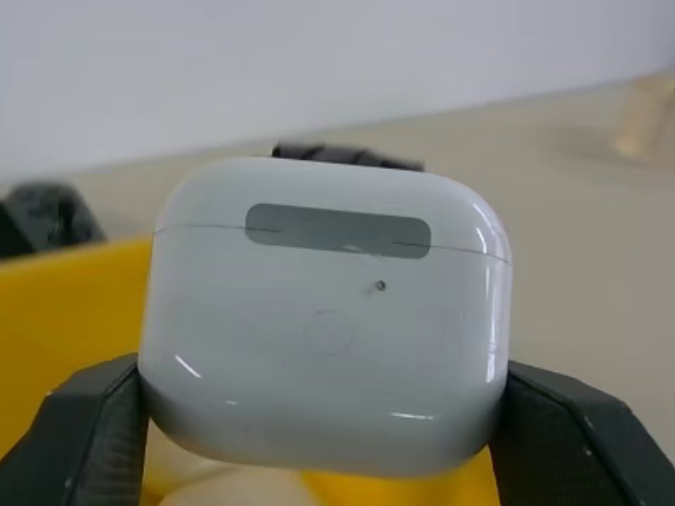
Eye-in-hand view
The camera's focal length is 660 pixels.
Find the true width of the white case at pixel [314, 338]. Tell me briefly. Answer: 5.1 cm, roughly.
